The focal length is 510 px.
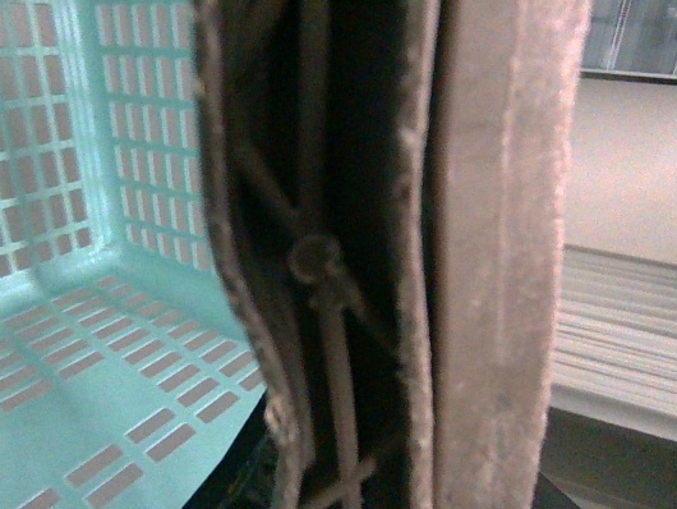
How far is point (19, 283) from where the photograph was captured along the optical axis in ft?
0.991

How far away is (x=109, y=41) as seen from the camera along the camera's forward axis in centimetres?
28.7

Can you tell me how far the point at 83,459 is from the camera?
0.220 meters

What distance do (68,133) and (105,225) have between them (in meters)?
0.065

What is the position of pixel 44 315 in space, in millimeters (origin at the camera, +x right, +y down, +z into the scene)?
(-177, 37, 298)

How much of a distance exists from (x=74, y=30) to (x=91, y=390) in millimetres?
201

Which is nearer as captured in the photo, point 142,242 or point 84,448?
point 84,448

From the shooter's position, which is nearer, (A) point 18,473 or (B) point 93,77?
(A) point 18,473

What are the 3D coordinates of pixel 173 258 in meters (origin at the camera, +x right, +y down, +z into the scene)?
(-0.107, 0.003, 0.324)

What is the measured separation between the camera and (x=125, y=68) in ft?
0.947

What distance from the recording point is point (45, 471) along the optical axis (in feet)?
0.700

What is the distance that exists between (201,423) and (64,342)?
0.103m

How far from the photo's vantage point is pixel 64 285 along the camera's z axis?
1.047 ft

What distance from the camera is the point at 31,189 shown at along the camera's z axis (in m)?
0.293

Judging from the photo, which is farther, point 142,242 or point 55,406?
point 142,242

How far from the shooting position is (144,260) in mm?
336

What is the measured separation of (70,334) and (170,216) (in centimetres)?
9.0

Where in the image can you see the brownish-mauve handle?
(507, 232)
